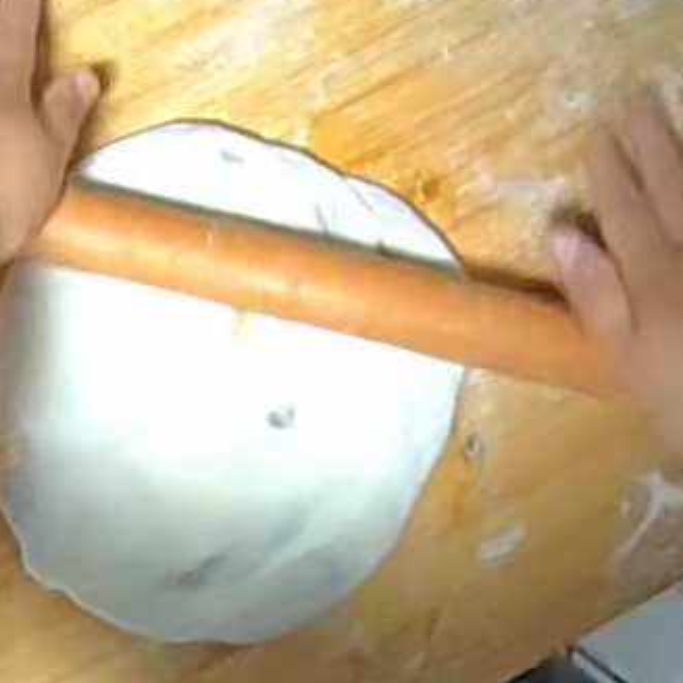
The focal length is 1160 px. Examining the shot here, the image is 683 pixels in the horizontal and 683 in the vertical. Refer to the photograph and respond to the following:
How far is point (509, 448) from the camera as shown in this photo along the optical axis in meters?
0.485

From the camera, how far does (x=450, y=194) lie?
1.610 ft

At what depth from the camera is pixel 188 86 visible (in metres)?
0.479

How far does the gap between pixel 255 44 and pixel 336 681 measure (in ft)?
0.852

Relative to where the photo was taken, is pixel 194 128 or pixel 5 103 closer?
pixel 5 103

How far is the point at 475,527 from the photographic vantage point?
0.482 metres

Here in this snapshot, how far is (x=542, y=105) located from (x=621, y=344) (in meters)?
0.114

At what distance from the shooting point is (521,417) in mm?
484

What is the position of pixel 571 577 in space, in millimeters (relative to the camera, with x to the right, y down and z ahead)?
(91, 93, 486)

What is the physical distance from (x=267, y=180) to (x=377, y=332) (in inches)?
3.01

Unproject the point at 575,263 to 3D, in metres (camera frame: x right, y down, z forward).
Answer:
(0.089, -0.030, 0.453)

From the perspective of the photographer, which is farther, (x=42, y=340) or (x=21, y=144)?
(x=42, y=340)

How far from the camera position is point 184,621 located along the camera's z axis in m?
0.459

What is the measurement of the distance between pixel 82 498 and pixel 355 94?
0.657 ft

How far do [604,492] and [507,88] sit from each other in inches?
6.72

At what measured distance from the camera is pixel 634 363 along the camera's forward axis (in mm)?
436

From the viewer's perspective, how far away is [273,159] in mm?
470

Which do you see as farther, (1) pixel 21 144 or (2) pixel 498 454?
(2) pixel 498 454

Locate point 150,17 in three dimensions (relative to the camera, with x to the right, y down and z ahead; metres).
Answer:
(-0.081, -0.138, 0.479)

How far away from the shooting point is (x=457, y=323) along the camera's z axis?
1.479ft

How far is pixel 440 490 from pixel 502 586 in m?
0.044
